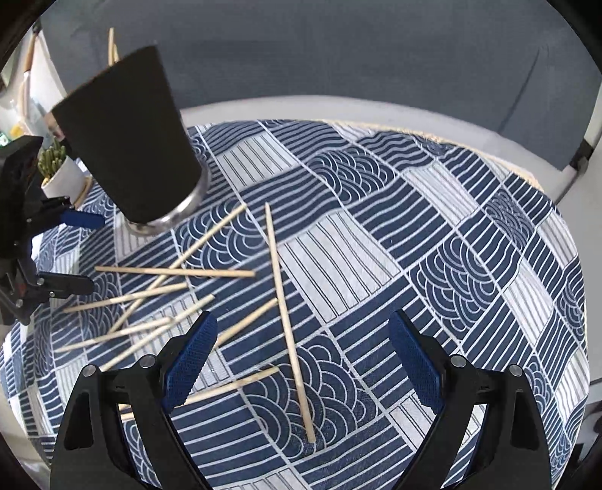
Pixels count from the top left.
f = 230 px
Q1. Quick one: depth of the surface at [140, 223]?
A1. approx. 19.8 centimeters

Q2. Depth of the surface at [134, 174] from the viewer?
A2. approx. 15.1 centimeters

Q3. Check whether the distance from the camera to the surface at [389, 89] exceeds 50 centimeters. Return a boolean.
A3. false

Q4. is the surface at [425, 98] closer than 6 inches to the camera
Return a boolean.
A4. false

